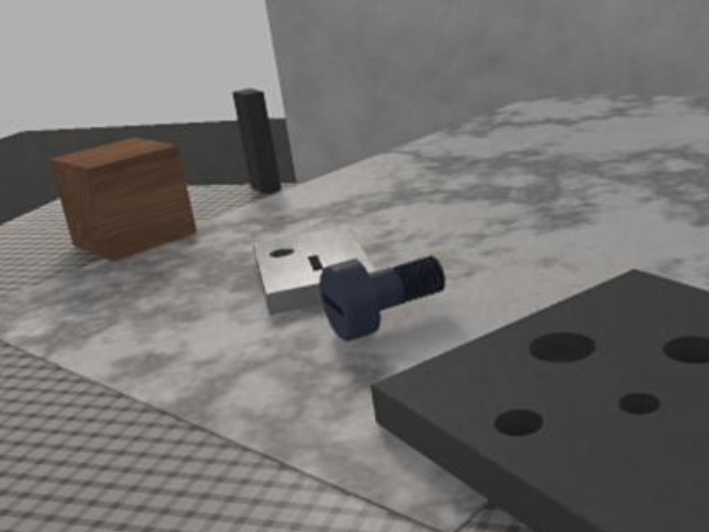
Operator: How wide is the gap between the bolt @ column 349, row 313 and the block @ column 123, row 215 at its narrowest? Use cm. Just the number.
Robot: 17.0
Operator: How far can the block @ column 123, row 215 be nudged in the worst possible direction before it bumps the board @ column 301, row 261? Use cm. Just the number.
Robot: 7.4
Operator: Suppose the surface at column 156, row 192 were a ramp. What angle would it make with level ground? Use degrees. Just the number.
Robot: 90
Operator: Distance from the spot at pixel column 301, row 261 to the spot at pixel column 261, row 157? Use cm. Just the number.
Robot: 17.5
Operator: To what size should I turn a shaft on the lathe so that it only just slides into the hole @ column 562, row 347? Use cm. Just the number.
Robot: 2.2
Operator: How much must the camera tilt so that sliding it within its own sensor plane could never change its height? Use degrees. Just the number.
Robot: 70
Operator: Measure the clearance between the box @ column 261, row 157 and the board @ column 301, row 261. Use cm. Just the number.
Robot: 13.1
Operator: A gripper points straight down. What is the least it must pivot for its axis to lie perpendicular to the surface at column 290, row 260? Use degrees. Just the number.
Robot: 6
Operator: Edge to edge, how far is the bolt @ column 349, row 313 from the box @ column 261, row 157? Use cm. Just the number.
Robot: 22.7
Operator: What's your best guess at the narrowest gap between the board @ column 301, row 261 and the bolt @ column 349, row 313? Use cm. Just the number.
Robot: 2.2
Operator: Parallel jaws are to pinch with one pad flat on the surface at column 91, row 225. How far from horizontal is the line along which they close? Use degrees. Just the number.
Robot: 0
